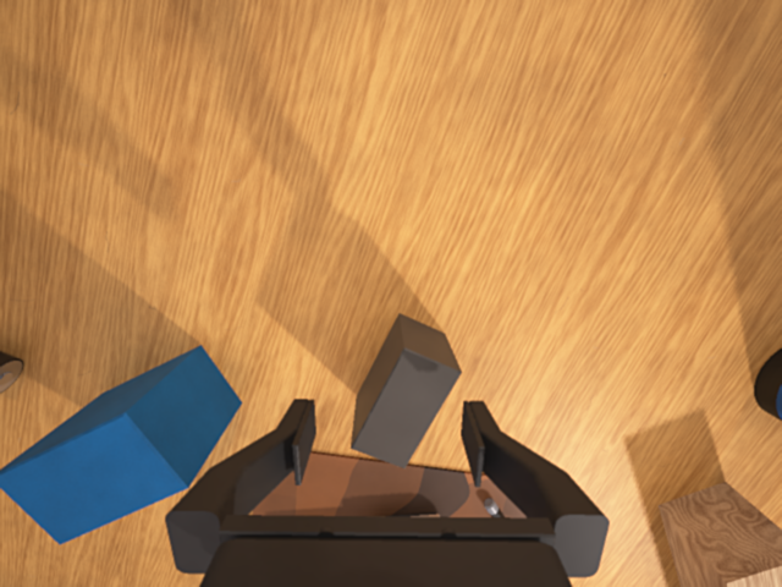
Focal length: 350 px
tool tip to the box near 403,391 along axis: 0.6 inches
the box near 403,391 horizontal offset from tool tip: 0.3 inches right
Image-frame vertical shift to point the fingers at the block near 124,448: down
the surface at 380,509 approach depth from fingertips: 2.6 inches
